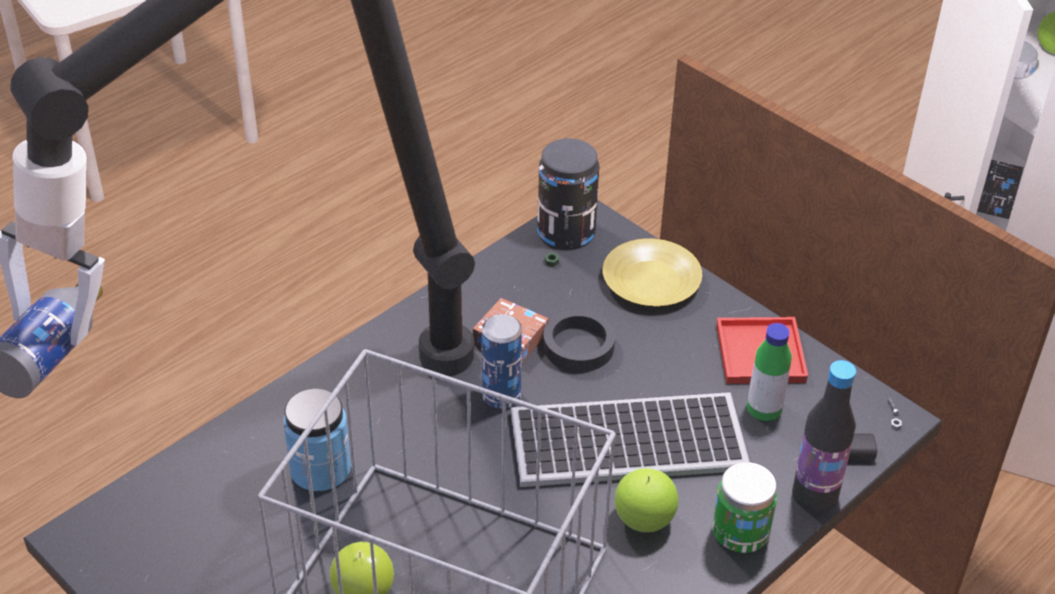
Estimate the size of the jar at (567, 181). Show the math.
True span ≈ 16.4 cm
Endpoints: (564, 247), (570, 139)
Apparent span = √((570 - 564)² + (247 - 139)²) = 108 px
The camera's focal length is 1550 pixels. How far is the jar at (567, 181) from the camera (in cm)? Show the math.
Depth = focal length · true span / apparent span = 1550 · 16.4 / 108 = 235.4 cm
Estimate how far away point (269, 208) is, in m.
3.40
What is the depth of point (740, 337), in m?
2.20
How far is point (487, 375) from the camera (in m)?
2.06
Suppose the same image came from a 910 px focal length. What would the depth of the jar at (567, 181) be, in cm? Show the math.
Depth = focal length · true span / apparent span = 910 · 16.4 / 108 = 138.2 cm
